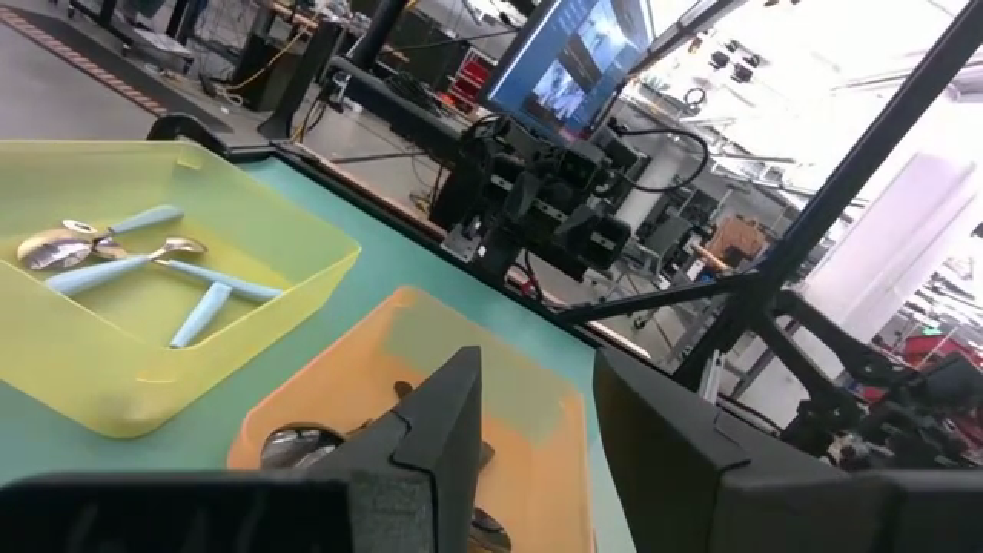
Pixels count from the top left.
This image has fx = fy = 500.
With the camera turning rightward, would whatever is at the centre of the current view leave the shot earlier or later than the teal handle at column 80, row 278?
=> later
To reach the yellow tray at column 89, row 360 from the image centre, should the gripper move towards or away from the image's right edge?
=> away from
